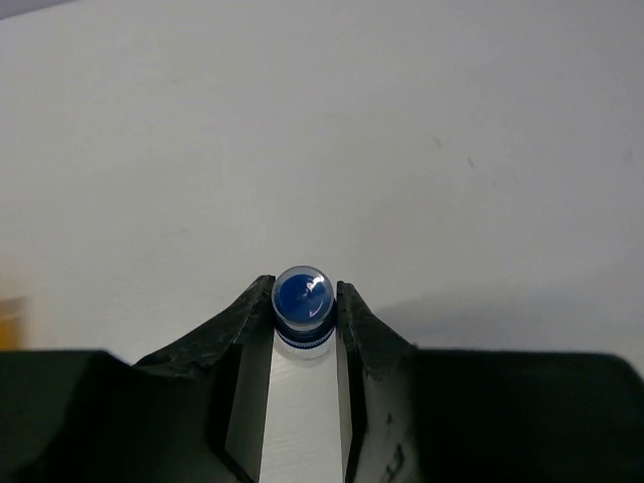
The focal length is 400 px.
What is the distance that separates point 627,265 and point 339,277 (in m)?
0.24

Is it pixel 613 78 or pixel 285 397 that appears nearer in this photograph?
pixel 285 397

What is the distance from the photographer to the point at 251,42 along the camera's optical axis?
16.08 inches

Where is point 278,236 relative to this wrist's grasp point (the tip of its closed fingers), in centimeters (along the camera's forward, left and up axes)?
(20.1, 3.3, 2.4)

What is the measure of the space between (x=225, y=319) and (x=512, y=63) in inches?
15.95

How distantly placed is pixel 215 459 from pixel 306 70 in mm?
387

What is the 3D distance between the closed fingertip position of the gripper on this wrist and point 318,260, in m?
0.19

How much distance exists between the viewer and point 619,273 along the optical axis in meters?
0.33

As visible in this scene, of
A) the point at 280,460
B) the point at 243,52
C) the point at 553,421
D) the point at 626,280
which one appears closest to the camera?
the point at 553,421

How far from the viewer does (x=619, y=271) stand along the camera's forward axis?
1.069 feet

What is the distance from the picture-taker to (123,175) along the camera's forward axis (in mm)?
375

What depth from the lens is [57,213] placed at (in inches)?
14.51

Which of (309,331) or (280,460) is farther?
(280,460)

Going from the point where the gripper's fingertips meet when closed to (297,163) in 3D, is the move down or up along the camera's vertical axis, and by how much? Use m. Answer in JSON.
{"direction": "up", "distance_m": 0.093}

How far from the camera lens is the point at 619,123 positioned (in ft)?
1.19

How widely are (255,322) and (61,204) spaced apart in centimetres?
35.8

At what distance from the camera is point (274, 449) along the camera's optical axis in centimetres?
30.5

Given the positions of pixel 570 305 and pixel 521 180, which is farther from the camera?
pixel 521 180

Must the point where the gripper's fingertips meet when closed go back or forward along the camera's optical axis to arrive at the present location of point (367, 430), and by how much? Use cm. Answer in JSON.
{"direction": "back", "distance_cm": 9.1}

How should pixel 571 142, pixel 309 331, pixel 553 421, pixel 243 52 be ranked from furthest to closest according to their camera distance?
pixel 243 52 → pixel 571 142 → pixel 309 331 → pixel 553 421

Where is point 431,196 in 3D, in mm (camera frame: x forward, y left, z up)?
(353, -97, 43)

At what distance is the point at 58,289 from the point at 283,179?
0.732ft

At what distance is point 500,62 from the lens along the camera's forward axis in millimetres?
386

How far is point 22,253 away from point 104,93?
177 mm

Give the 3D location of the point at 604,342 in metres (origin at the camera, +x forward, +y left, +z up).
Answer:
(0.312, -0.225, -0.078)

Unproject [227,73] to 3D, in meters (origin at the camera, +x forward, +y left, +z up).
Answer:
(0.400, 0.096, 0.174)

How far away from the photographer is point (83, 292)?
34.7 cm
